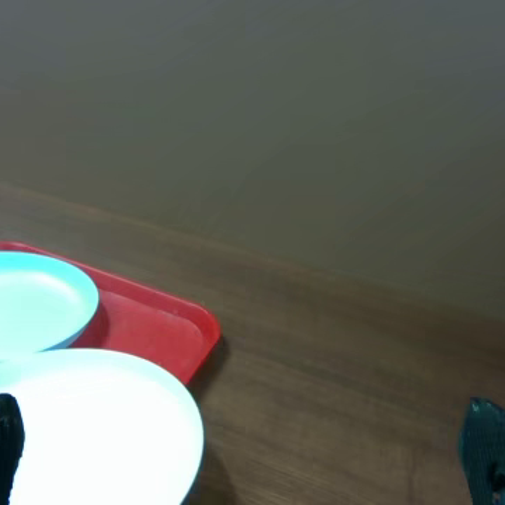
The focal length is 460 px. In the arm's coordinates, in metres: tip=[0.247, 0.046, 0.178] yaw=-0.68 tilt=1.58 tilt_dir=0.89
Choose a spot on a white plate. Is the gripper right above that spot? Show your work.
White plate: pixel (63, 421)
Spot straight below the gripper: below the image
Offset right in the image ≈ -0.092 m
Offset up in the image ≈ 0.168 m
Image right, in the arm's axes = (cos(yaw), sin(yaw)) = (cos(-0.68), sin(-0.68)) = (0.778, -0.629)
Image up, in the arm's axes = (-sin(yaw), cos(yaw)) = (0.629, 0.778)
Move = offset right · image right + offset up · image up = -0.092 · (0.778, -0.629) + 0.168 · (0.629, 0.778) = (0.034, 0.189) m
Target = tip + move = (0.247, 0.046) + (0.034, 0.189) = (0.281, 0.235) m
Length of the move = √(0.034² + 0.189²) = 0.192 m
Lined up (within 0.02 m)? 0.192 ≥ 0.02, so no
